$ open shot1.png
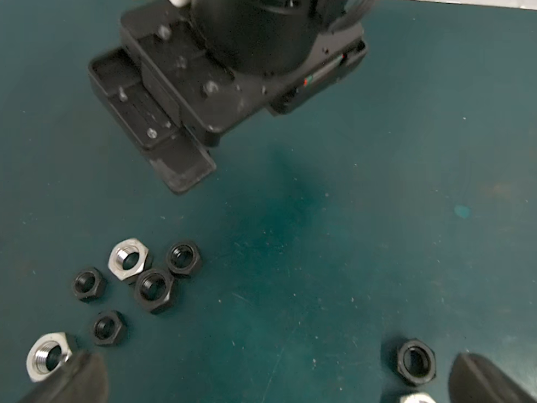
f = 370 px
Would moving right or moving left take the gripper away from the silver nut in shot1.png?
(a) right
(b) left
(a)

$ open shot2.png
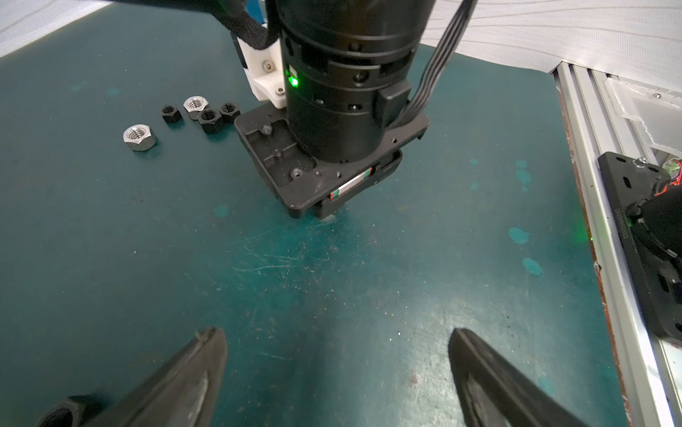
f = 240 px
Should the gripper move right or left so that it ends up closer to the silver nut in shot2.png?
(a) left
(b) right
(a)

